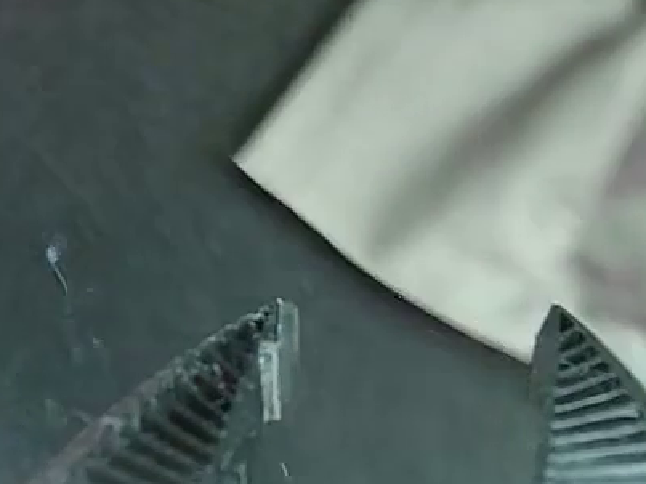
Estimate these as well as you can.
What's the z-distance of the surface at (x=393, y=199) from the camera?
Roughly 23 cm
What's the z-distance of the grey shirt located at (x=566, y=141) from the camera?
Roughly 22 cm
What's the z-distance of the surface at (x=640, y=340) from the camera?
Roughly 23 cm
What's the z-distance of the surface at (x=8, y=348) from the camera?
Roughly 24 cm
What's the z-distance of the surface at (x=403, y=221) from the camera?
Roughly 23 cm
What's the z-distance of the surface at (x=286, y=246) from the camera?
Roughly 23 cm
